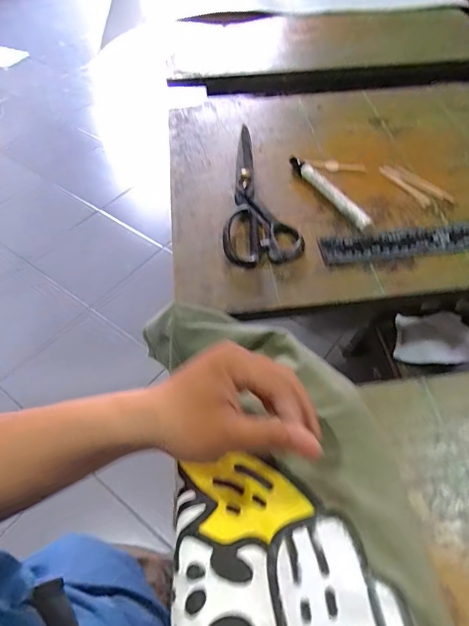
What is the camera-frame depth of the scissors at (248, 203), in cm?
49.6
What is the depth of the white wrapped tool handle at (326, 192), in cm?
50.2
